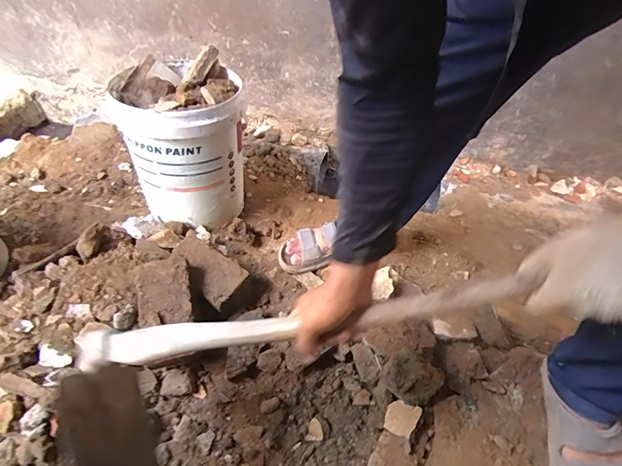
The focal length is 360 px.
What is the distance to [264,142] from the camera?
1281 mm

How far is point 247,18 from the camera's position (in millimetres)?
1091

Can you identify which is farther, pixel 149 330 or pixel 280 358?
pixel 280 358

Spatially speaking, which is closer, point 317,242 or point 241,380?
point 241,380

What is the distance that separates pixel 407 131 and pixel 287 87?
3.127 ft

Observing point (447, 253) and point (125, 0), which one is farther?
point (125, 0)

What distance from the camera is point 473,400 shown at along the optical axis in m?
0.683

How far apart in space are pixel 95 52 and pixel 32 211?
2.219 ft

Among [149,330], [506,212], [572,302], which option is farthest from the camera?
[506,212]

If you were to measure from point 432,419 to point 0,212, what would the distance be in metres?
1.202

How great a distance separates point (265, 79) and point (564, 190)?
3.398 ft

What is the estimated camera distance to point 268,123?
1334 millimetres

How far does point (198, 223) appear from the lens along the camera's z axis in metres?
0.962

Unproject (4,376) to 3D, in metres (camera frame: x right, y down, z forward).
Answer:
(-0.562, 0.263, 0.662)

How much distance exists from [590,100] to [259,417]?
1.243 meters

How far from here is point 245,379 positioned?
0.732 metres

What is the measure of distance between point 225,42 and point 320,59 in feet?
1.026

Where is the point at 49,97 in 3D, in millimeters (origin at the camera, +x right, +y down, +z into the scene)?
(-1081, -558, 1493)

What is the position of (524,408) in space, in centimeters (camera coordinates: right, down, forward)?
(39.5, 32.5, 66.9)

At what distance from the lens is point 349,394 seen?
28.92 inches

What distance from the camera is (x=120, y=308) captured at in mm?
743

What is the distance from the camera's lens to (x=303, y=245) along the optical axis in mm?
909

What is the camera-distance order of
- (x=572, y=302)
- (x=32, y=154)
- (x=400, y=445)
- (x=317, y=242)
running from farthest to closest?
(x=32, y=154)
(x=317, y=242)
(x=400, y=445)
(x=572, y=302)
